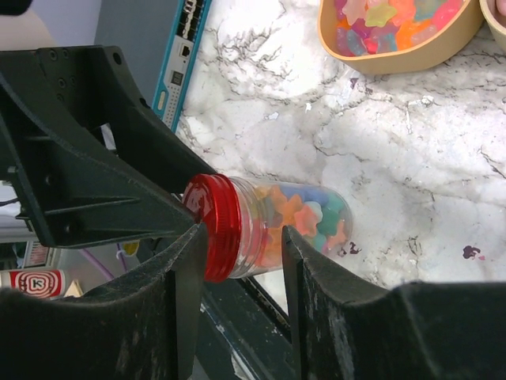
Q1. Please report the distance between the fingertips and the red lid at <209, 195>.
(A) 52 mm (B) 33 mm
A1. B

